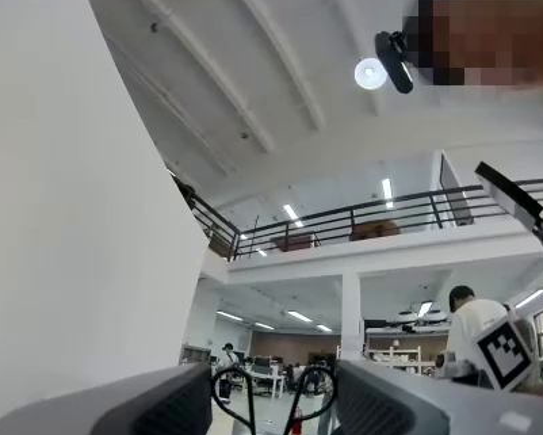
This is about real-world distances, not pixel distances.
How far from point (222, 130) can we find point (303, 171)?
2.543 metres

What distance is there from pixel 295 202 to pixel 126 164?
621.7 centimetres

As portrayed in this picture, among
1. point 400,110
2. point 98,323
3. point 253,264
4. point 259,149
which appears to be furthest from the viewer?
point 259,149

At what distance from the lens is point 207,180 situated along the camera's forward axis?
708.8 centimetres

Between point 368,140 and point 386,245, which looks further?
point 368,140

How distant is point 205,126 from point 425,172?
20.758ft

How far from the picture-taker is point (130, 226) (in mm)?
1246

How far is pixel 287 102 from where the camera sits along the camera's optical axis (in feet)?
16.454

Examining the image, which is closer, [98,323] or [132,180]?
[98,323]

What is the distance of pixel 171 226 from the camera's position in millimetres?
1537

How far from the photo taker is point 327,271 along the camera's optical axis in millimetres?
2933

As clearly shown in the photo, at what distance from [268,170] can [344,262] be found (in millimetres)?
3720

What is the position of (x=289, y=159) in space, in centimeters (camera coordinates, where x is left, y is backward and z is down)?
(-47.0, -564.9, -159.6)

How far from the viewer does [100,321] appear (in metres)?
0.880

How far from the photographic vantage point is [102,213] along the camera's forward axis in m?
1.100

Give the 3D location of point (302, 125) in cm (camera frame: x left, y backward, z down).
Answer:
(-80.5, -541.4, -247.0)

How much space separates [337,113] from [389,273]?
420.9 cm

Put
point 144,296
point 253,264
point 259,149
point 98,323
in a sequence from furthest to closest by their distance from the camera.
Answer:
1. point 259,149
2. point 253,264
3. point 144,296
4. point 98,323

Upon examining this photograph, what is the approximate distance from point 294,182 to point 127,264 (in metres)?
4.460

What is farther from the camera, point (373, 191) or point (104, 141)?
point (373, 191)

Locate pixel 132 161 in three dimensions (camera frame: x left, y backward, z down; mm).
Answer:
(1012, -1372, -450)

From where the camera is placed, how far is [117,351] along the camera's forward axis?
87.9 cm

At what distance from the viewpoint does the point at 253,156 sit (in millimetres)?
6224
